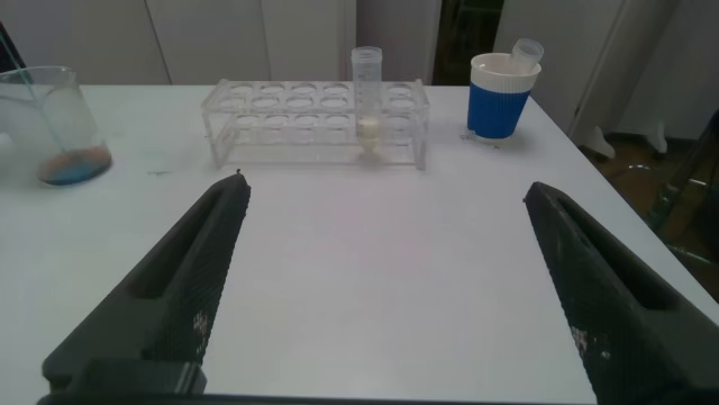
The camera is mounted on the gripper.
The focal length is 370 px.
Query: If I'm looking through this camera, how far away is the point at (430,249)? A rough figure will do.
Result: about 32 centimeters
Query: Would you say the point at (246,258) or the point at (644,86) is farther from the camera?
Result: the point at (644,86)
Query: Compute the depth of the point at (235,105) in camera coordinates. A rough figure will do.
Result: about 40 centimeters
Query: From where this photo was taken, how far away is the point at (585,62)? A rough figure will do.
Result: about 139 centimeters
